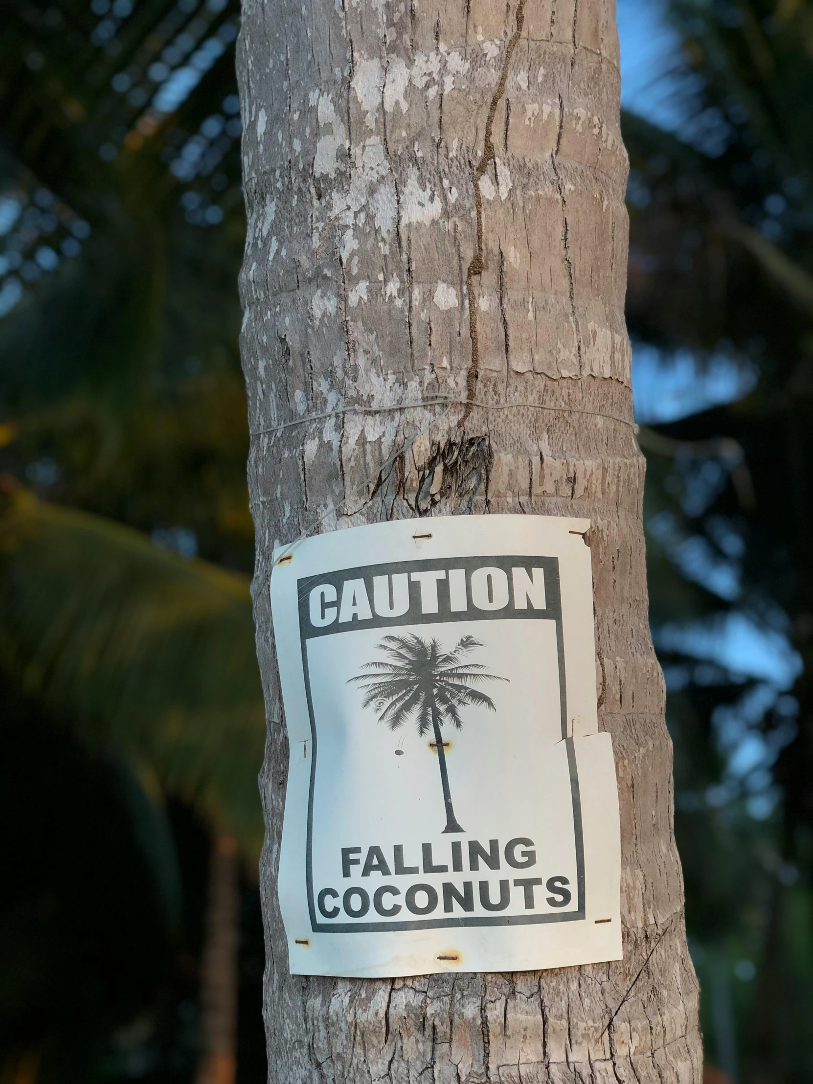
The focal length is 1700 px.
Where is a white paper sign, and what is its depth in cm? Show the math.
Pixel: (443, 750)
Edge pixels: (430, 519), (457, 968)
Apparent span = √((457 - 430)² + (968 - 519)²) = 450 px
True span ≈ 29.2 cm
Distance = focal length × true span / apparent span = 1700 × 29.2 / 450 = 110.3 cm
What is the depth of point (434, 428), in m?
1.13
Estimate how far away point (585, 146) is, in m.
1.19
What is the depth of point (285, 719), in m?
1.16
